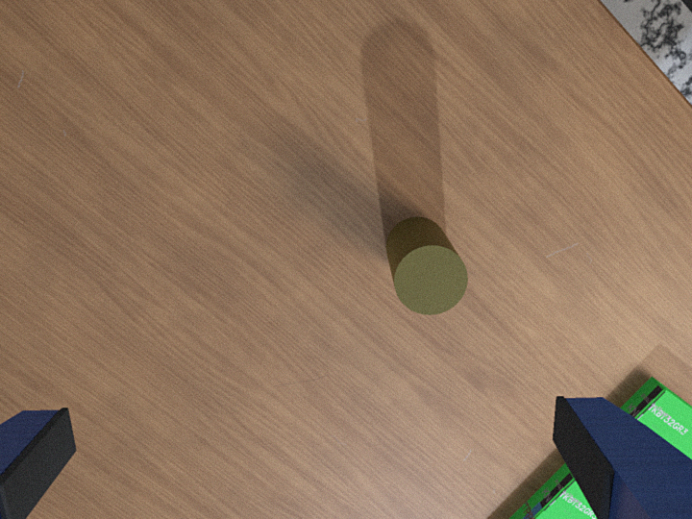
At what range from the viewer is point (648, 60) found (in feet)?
1.04

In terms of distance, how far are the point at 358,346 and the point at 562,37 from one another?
214 millimetres

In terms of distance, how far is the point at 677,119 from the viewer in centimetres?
32.6

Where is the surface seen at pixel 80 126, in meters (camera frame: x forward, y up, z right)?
(0.327, 0.075, -0.151)

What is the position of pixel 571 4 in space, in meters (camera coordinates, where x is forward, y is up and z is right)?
(0.308, 0.136, 0.120)

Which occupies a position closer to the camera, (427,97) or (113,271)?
(427,97)

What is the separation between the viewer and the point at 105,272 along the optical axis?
0.35m

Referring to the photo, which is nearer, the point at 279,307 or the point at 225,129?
the point at 225,129

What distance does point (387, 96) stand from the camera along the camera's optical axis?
12.70 inches

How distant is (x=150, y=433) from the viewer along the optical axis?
38.7 cm

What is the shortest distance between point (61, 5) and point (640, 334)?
0.39 metres

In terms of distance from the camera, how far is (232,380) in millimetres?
375

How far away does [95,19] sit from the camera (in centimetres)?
31.1

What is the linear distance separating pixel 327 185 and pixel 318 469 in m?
0.20

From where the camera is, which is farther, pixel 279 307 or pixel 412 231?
pixel 279 307

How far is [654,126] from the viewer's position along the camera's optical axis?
32.7 centimetres

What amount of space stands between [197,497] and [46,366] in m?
0.14
